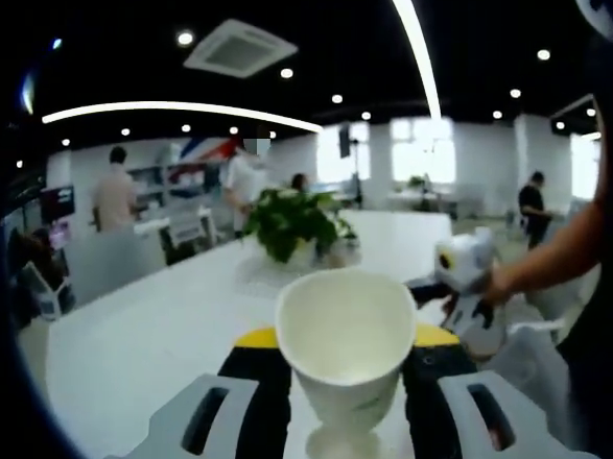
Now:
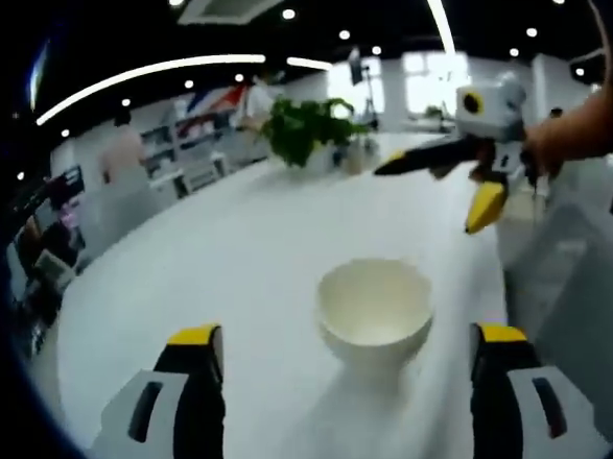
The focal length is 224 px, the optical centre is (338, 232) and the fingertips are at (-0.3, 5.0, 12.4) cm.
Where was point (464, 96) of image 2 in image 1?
[439, 255]
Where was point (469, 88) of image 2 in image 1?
[443, 249]
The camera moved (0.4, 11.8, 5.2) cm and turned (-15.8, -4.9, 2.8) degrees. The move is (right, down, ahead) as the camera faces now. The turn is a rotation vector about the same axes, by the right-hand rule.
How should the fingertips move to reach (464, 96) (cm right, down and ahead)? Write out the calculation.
Same point in image 1: (439, 255)
Lens distortion: too large to triangulate
Depth ≈ 17.9 cm
Right of the camera ≈ 13.5 cm
Down from the camera ≈ -14.7 cm
Offset = (right, down, depth) − fingertips = (13.5, -14.7, 17.9) − (-0.3, 5.0, 12.4) = (13.8, -19.7, 5.5) cm
Would closing now pinch that exact spot? no
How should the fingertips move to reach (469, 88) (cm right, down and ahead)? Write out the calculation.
Same point in image 1: (443, 249)
Lens distortion: too large to triangulate
Depth ≈ 17.0 cm
Right of the camera ≈ 13.9 cm
Down from the camera ≈ -15.4 cm
Offset = (right, down, depth) − fingertips = (13.9, -15.4, 17.0) − (-0.3, 5.0, 12.4) = (14.2, -20.4, 4.6) cm
Would closing now pinch that exact spot? no
